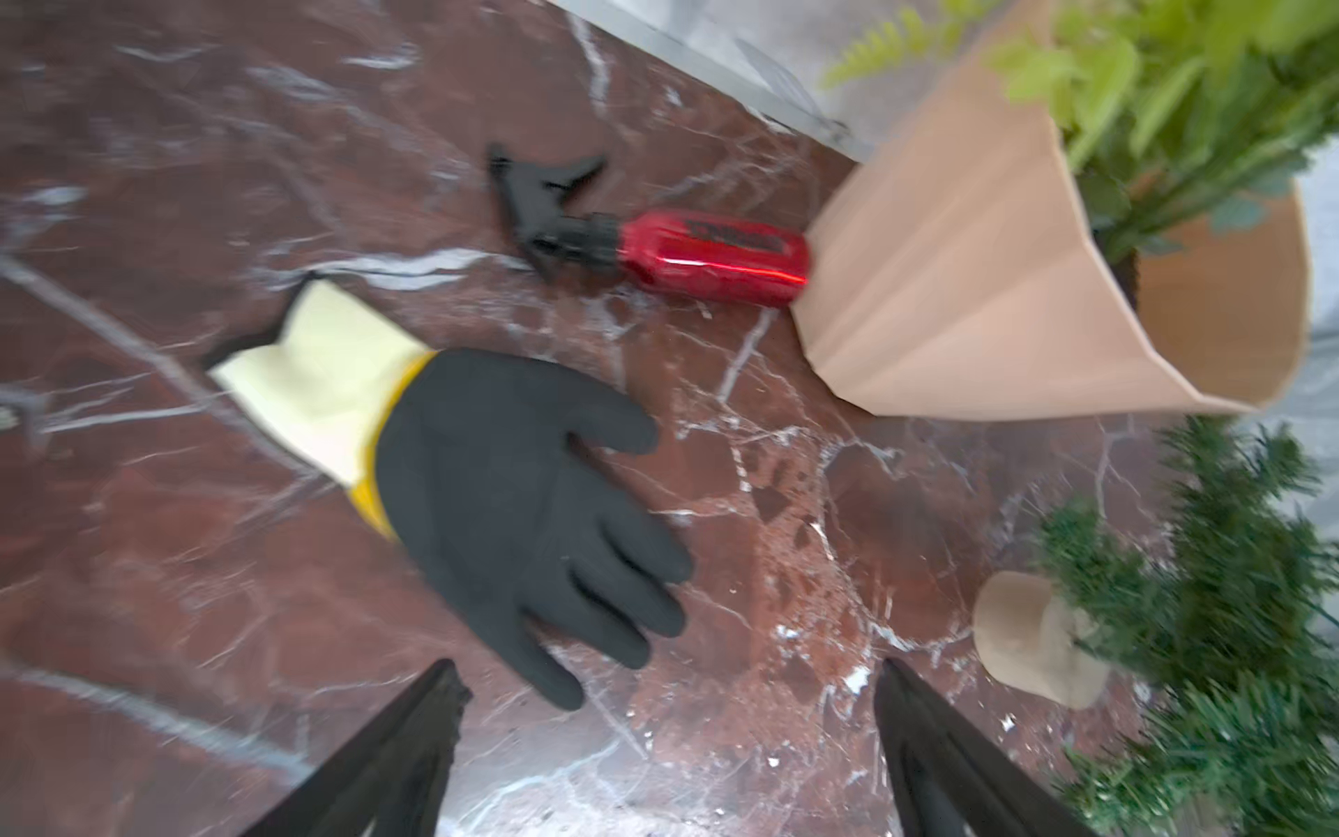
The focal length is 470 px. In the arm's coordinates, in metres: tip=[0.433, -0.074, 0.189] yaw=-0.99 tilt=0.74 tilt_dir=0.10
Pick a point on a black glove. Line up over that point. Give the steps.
Black glove: at (523, 536)
Going straight down, the gripper lands at: (548, 579)
Error right in the image ~ -0.013 m
Error up in the image ~ 0.020 m
Image right, in the arm's axes = (cos(yaw), sin(yaw)) = (cos(-0.99), sin(-0.99)) = (0.549, -0.836)
Image up, in the arm's axes = (-sin(yaw), cos(yaw)) = (0.836, 0.549)
Move = error right * image right + error up * image up = -0.013 * (0.549, -0.836) + 0.020 * (0.836, 0.549) = (0.010, 0.022) m
Goal = tip + move = (0.433, -0.074) + (0.010, 0.022) = (0.443, -0.052) m
Length of the move = sqrt(0.010**2 + 0.022**2) = 0.024 m
Lined up before moving (within 0.02 m)? 0.024 >= 0.02, so no
